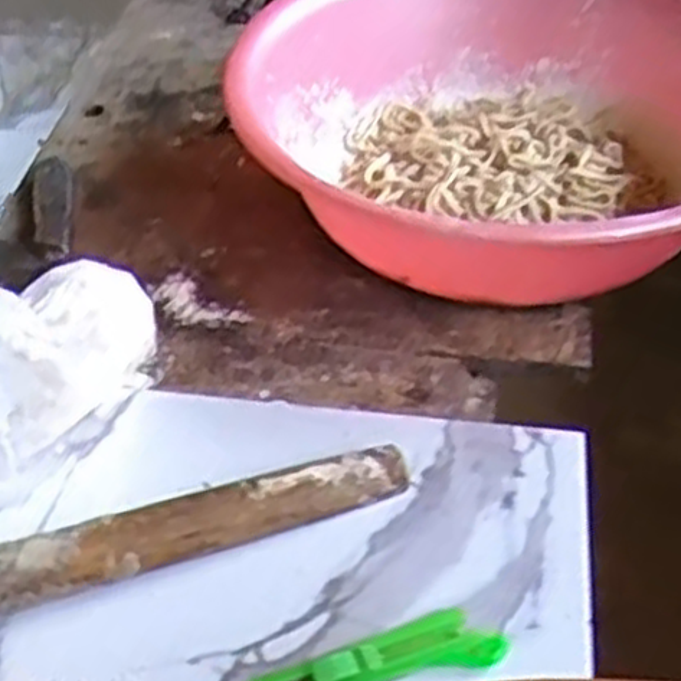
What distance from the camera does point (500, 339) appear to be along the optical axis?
727mm

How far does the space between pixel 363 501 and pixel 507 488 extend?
0.292ft

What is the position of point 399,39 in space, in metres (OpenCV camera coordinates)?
(0.051, -0.263, 0.929)

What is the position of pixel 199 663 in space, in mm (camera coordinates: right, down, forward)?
(-74, 170, 533)

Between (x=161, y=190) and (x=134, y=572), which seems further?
(x=161, y=190)

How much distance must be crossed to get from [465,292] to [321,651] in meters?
0.287

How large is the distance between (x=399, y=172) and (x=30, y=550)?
43.6cm

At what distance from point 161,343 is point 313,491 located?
0.616ft

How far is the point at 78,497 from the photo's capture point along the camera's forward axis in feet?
2.028

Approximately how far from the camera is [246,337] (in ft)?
2.407

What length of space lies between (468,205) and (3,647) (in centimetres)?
46.0

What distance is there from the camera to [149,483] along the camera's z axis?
0.632 metres

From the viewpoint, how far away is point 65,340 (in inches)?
24.17

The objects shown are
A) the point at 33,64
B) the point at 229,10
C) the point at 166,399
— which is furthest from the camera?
the point at 33,64

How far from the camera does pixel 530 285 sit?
0.704 m

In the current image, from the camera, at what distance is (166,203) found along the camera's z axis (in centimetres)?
88.5

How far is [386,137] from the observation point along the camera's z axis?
89.3cm

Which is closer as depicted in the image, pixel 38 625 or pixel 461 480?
pixel 38 625

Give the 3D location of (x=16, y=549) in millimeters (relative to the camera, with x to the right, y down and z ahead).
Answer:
(-173, 111, 542)

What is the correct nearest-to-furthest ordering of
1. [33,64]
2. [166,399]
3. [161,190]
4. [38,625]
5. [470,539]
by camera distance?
1. [38,625]
2. [470,539]
3. [166,399]
4. [161,190]
5. [33,64]

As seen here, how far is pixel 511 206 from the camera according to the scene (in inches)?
31.09

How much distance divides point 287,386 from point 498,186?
0.242m

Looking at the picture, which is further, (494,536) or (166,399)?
(166,399)
